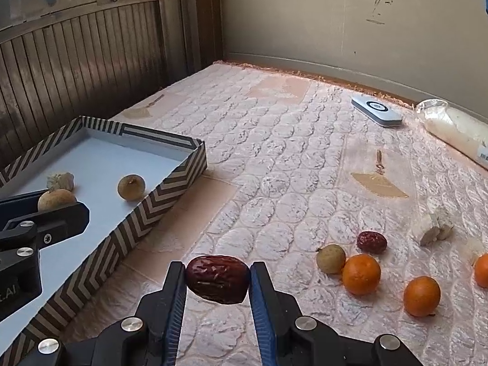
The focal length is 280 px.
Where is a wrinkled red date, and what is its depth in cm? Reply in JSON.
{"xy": [218, 278], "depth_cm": 10.9}
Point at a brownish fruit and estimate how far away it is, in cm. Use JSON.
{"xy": [130, 188], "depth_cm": 26.4}
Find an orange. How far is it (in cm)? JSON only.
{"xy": [362, 270], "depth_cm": 17.9}
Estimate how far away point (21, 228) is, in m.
0.10
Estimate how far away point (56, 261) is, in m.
0.23
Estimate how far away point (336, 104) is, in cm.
44.7
